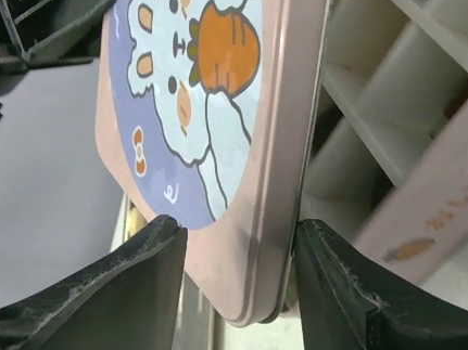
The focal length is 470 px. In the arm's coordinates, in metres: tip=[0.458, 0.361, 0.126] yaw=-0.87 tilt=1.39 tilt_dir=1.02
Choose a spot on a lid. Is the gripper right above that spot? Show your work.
Lid: pixel (213, 29)
Spot straight below the gripper: (236, 224)
Gap right in the picture ≈ 0.010 m (measured parallel to the ground, though from here the point appears left of the landing spot)
Gap up in the picture ≈ 0.060 m
Picture right, in the arm's axes = (cos(yaw), sin(yaw)) = (cos(-0.87), sin(-0.87)) = (0.645, -0.764)
Picture up, in the arm's axes = (-sin(yaw), cos(yaw)) = (0.764, 0.645)
Move = gap right × picture right + gap up × picture up = 0.010 × (0.645, -0.764) + 0.060 × (0.764, 0.645) = (0.052, 0.031) m
Goal = tip + move = (0.458, 0.361) + (0.052, 0.031) = (0.510, 0.392) m
Length of the move = √(0.052² + 0.031²) = 0.061 m
Lined up (within 0.02 m)? 0.061 ≥ 0.02, so no
